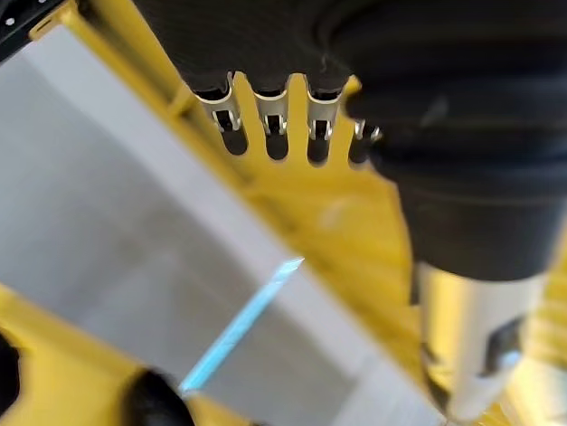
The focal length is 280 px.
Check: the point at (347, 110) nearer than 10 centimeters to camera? Yep.
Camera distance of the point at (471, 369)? 7.4 centimeters.
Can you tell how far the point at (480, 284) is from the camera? 5.8 centimeters.
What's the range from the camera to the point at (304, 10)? 5.8 centimeters.
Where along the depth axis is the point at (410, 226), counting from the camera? 6.4 centimeters.
